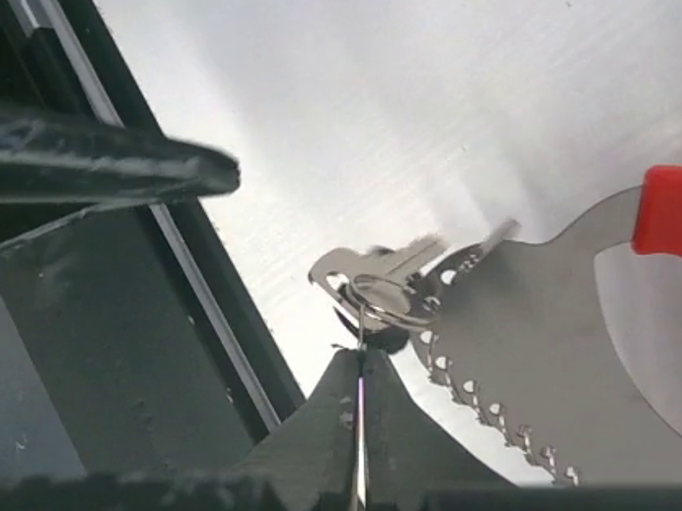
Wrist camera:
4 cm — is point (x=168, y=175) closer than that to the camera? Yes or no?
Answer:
No
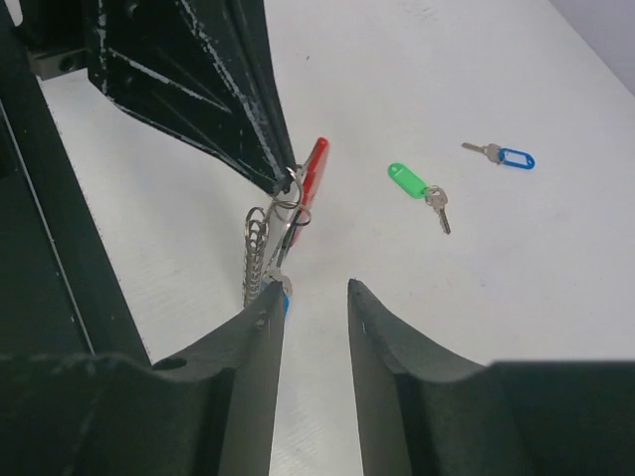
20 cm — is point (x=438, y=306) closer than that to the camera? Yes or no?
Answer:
No
